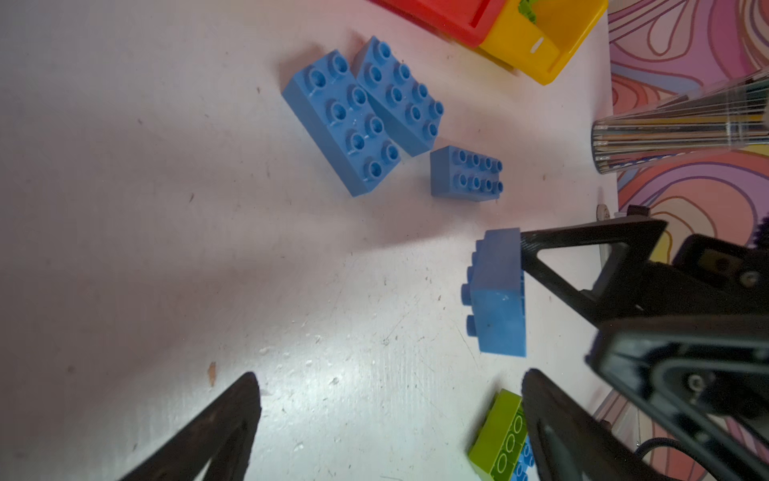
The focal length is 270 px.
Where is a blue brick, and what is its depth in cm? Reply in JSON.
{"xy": [324, 95], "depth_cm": 13.4}
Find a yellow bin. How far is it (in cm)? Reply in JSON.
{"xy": [538, 49], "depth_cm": 23.2}
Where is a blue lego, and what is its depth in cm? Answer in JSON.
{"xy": [463, 172], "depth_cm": 19.4}
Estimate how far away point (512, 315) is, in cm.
11.6
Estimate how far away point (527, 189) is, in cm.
29.5
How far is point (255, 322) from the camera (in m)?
0.13
